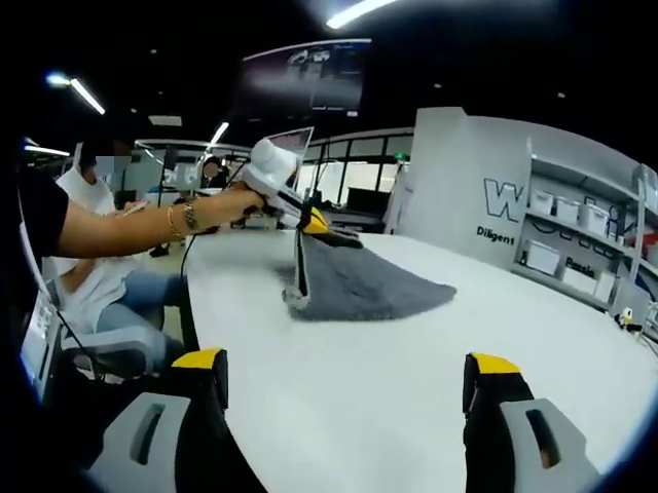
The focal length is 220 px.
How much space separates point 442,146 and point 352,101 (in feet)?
8.490

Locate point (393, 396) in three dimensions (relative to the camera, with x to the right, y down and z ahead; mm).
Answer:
(45, 121, 155)

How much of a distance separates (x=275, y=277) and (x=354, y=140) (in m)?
5.020

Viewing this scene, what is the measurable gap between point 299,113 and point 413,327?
73.3 cm

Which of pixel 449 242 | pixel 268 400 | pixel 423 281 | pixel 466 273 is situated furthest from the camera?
pixel 449 242

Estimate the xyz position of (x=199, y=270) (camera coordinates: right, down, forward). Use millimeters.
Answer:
(-245, 25, 321)

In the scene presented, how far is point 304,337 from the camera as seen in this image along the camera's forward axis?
22.4 cm

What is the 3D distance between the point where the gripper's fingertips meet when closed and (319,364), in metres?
0.081

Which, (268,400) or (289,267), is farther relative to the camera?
(289,267)

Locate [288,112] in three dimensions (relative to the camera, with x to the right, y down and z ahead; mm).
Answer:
(-188, -514, 637)

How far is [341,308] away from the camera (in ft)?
0.924

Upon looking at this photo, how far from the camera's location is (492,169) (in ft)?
6.951

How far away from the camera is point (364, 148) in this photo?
435.5cm

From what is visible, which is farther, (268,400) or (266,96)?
(266,96)

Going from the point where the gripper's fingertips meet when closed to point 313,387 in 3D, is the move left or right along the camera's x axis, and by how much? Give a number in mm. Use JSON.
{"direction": "left", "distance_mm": 34}

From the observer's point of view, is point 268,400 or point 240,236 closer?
point 268,400

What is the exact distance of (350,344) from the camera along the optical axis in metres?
0.224

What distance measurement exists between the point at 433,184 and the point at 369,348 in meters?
2.945

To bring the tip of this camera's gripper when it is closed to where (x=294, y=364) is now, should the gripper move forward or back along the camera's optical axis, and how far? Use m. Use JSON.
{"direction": "forward", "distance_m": 0.052}

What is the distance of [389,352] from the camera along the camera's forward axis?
21.9 centimetres

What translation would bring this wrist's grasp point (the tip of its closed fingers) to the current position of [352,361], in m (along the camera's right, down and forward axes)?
(0.000, 0.048, 0.070)

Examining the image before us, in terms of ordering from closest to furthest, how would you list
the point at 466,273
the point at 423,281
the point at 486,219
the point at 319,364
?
the point at 319,364, the point at 423,281, the point at 466,273, the point at 486,219

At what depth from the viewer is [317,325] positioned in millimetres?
251

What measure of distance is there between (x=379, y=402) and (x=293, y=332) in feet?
0.397

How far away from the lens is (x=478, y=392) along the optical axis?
65mm

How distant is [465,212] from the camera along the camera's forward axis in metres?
2.453

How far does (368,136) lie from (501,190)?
3.133 meters
